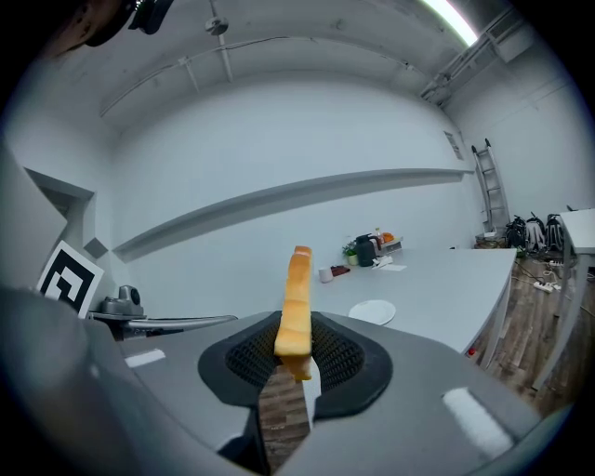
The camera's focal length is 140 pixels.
At what distance from the camera does the surface at (260, 122) appear in meters? Digits only. 0.971
What depth would a depth sensor at the camera report for the bread in meters? Digits only. Write 'null' for anything that's not in the picture. 0.097
How far from the camera would you say the surface at (252, 191) is in meters? Digits only. 0.942
